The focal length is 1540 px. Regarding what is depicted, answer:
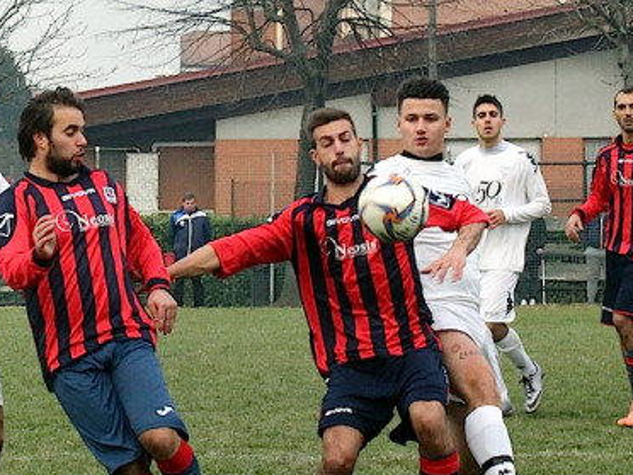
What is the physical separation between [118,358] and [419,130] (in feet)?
6.33

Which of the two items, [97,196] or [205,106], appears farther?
[205,106]

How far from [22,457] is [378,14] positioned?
27.9 m

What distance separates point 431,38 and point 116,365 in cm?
2481

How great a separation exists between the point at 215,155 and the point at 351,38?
4.33 meters

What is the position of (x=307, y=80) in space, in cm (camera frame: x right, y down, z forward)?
(-18, -303, 2999)

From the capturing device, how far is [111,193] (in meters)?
6.38

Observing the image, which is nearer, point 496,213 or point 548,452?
point 496,213

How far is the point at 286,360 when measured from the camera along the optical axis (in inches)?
627

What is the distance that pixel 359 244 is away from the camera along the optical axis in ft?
20.6

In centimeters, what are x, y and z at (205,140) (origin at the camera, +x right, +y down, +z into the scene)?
(-262, -228, 3628)

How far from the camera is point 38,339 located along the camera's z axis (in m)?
6.25

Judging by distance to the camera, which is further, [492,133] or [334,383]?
[492,133]

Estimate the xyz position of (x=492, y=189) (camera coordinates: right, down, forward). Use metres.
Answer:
(1.22, -0.33, 10.82)

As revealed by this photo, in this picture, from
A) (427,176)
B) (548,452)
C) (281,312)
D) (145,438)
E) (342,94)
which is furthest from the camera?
(342,94)

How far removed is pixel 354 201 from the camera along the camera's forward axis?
6309 mm

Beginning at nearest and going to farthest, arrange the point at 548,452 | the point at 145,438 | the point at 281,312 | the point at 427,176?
1. the point at 145,438
2. the point at 427,176
3. the point at 548,452
4. the point at 281,312

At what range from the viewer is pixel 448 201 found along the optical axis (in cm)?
681

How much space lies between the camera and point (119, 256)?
6264 mm

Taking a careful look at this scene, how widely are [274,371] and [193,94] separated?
68.9ft

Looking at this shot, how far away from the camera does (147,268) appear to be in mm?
6365

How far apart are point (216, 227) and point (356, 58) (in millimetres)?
6624

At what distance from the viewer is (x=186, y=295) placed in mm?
27671
